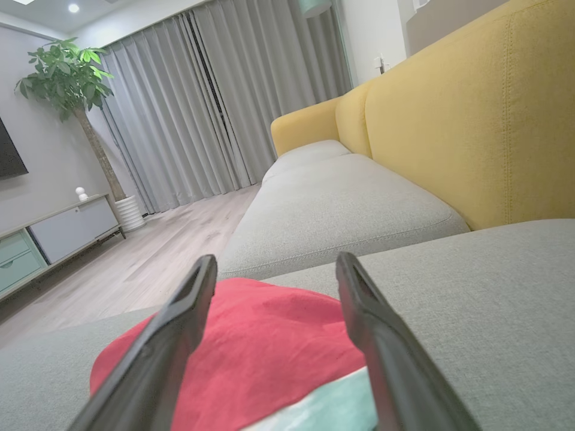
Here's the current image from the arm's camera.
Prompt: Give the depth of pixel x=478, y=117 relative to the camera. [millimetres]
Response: 538 mm.

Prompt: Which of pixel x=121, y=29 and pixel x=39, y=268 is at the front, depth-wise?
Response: Pixel x=39, y=268 is nearer the lens.

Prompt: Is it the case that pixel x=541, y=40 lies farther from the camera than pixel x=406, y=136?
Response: nope

